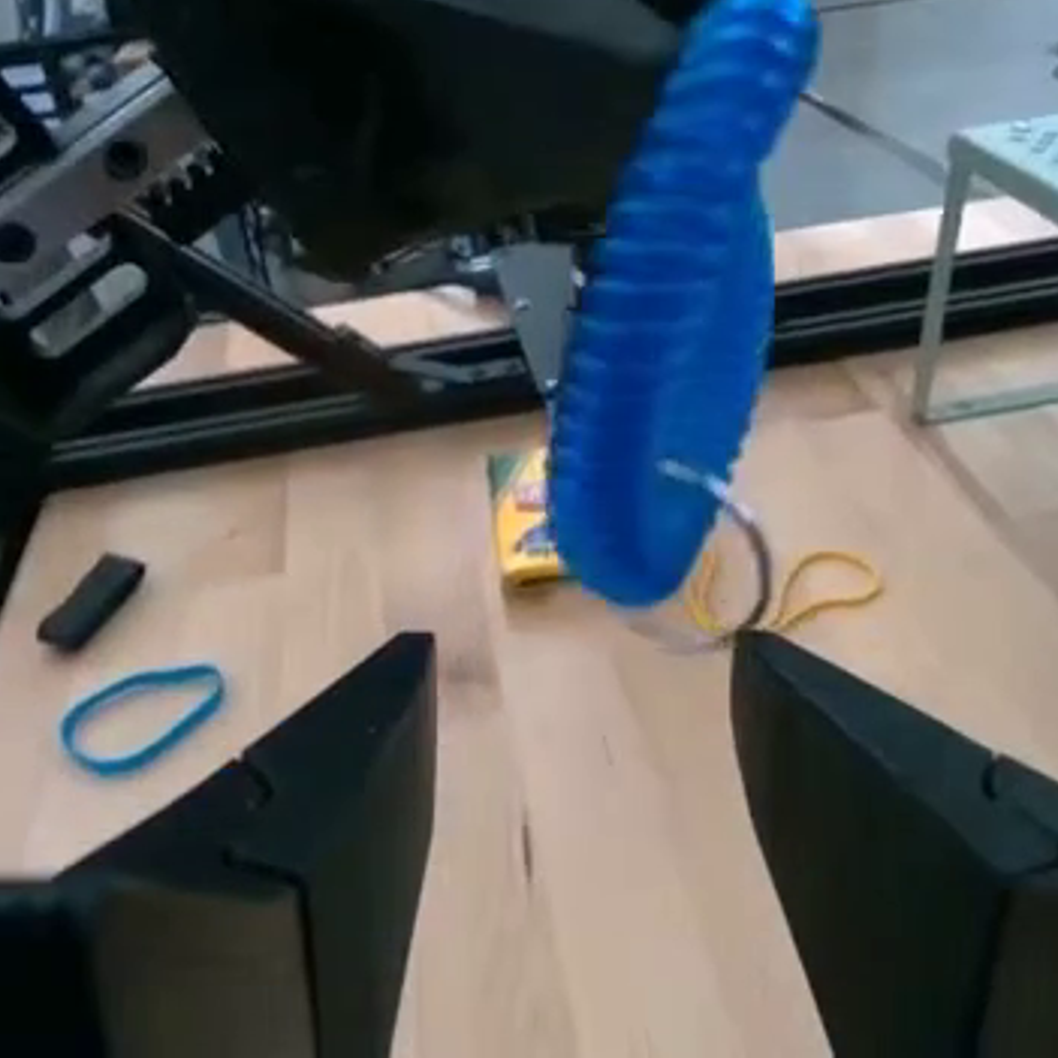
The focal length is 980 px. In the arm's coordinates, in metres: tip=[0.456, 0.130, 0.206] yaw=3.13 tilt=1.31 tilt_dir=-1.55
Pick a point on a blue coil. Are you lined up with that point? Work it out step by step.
Blue coil: pixel (667, 305)
Where the gripper would land if it went straight down: (600, 677)
Error right in the picture ≈ 0.010 m
Error up in the picture ≈ 0.002 m
Picture right, in the arm's axes = (cos(yaw), sin(yaw)) = (cos(3.13), sin(3.13)) = (-1.000, 0.012)
Picture up, in the arm's axes = (-sin(yaw), cos(yaw)) = (-0.012, -1.000)
Move = error right × picture right + error up × picture up = 0.010 × (-1.000, 0.012) + 0.002 × (-0.012, -1.000) = (-0.010, -0.002) m
Target = tip + move = (0.456, 0.130) + (-0.010, -0.002) = (0.446, 0.128) m
Length of the move = √((-0.010)² + (-0.002)²) = 0.010 m
Lined up (within 0.02 m)? 0.010 < 0.02, so yes
